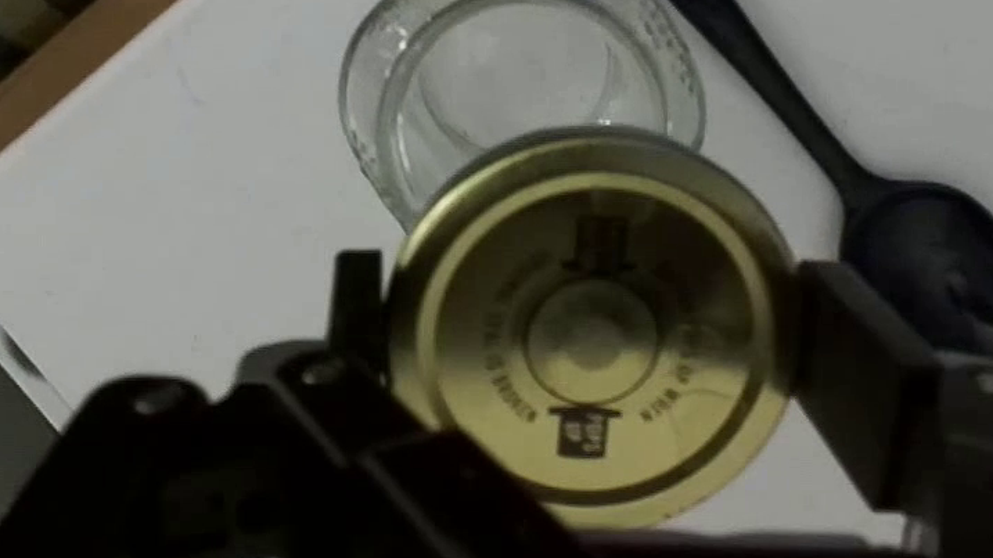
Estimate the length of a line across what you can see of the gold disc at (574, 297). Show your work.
Actual span ≈ 6.2 cm
Opposite edges: (436, 200), (770, 434)
Span in the image = sqrt((770 - 436)^2 + (434 - 200)^2) = 408 px
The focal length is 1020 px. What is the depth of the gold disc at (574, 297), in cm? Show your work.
Depth = focal length * actual span / span in the image = 1020 * 6.2 / 408 = 15.5 cm
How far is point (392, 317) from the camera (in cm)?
15.4
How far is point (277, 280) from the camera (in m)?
0.406
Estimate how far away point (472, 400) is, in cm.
15.6
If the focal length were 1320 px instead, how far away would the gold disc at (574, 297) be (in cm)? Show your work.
Depth = focal length * actual span / span in the image = 1320 * 6.2 / 408 = 20.1 cm
